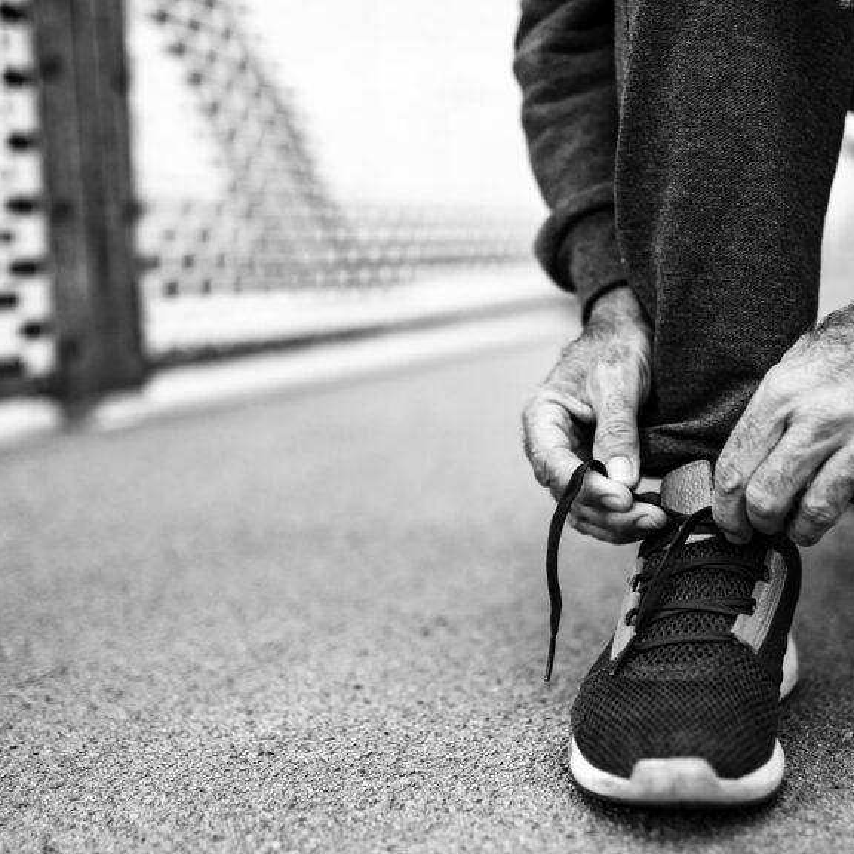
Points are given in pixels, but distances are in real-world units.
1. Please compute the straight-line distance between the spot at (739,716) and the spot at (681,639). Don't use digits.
Six centimetres.
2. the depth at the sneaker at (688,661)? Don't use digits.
Sixty-five centimetres.
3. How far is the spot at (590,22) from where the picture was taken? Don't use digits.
Eighty-six centimetres.
